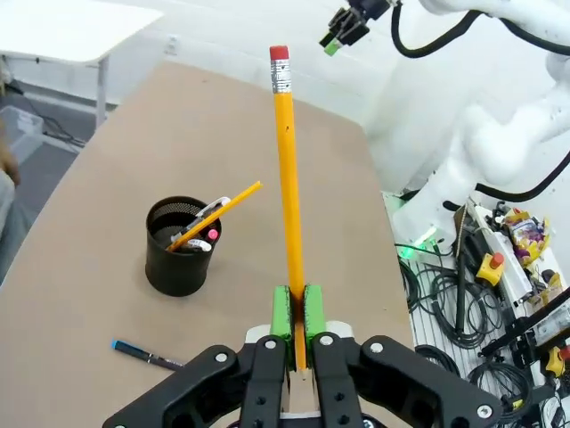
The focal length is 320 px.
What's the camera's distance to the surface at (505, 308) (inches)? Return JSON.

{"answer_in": 32.2}

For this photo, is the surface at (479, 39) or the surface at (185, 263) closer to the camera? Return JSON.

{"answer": "surface at (185, 263)"}

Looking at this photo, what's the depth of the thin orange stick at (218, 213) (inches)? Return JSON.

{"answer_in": 13.7}

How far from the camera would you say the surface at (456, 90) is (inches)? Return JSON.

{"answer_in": 66.1}

